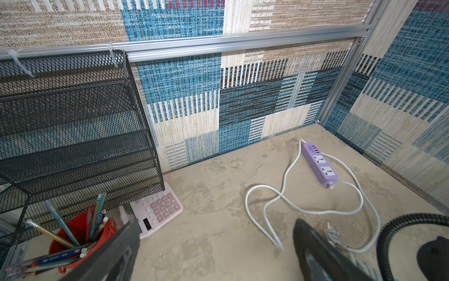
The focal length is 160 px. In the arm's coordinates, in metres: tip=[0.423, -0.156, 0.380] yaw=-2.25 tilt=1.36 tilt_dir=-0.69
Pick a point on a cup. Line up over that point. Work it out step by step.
Cup: at (70, 233)
Spot straight below the gripper: below the image
Offset right in the image ≈ -0.292 m
Offset up in the image ≈ 0.089 m
Image right, in the arm's axes = (cos(yaw), sin(yaw)) = (cos(-2.25), sin(-2.25)) = (-0.628, -0.778)
Image up, in the arm's axes = (-sin(yaw), cos(yaw)) = (0.778, -0.628)
Move = offset right × image right + offset up × image up = -0.292 × (-0.628, -0.778) + 0.089 × (0.778, -0.628) = (0.253, 0.171) m
New position = tip + move = (0.423, -0.156) + (0.253, 0.171) = (0.676, 0.015) m
Distance to move = √(0.253² + 0.171²) = 0.305 m
Lined up to begin with (within 0.02 m)? 0.305 ≥ 0.02, so no
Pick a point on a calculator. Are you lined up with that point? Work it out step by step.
Calculator: at (158, 209)
Spot straight below the gripper: below the image
Offset right in the image ≈ -0.163 m
Offset up in the image ≈ 0.183 m
Image right, in the arm's axes = (cos(yaw), sin(yaw)) = (cos(-2.25), sin(-2.25)) = (-0.628, -0.778)
Image up, in the arm's axes = (-sin(yaw), cos(yaw)) = (0.778, -0.628)
Move = offset right × image right + offset up × image up = -0.163 × (-0.628, -0.778) + 0.183 × (0.778, -0.628) = (0.245, 0.012) m
New position = tip + move = (0.423, -0.156) + (0.245, 0.012) = (0.668, -0.144) m
Distance to move = √(0.245² + 0.012²) = 0.245 m
Lined up (within 0.02 m)? 0.245 ≥ 0.02, so no
